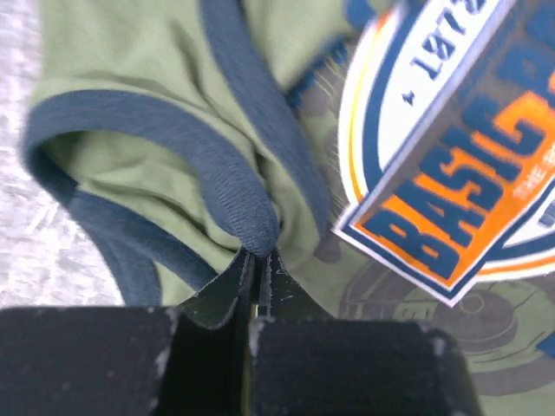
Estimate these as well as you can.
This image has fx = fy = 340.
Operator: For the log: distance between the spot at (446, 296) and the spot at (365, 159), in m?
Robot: roughly 0.072 m
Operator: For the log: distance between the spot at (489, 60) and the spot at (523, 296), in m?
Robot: roughly 0.099 m
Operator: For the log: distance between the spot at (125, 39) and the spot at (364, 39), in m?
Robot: roughly 0.101 m
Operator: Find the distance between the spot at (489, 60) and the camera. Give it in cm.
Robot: roughly 12.6 cm
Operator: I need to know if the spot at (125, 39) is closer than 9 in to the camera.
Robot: yes
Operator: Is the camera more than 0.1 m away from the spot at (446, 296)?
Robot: yes
